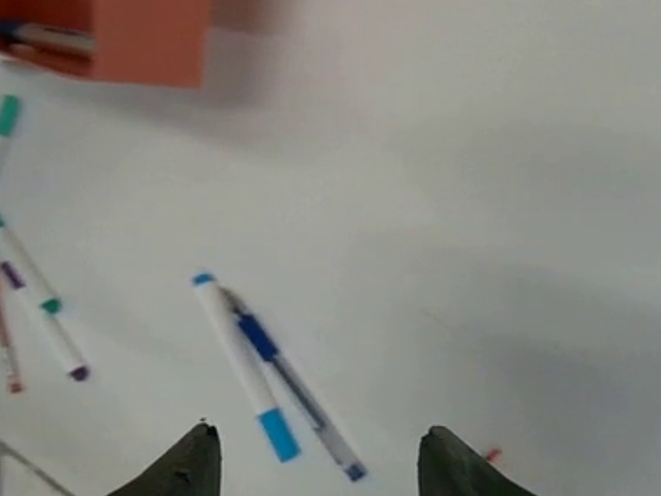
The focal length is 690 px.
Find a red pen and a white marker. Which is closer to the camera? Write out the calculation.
Red pen: pixel (7, 357), depth ≈ 56.5 cm
White marker: pixel (247, 372), depth ≈ 40.0 cm
Comparison: 40.0 < 56.5
Closer to the camera: white marker
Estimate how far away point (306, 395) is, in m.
0.38
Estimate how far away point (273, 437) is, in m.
0.39
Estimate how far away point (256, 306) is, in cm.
39.8
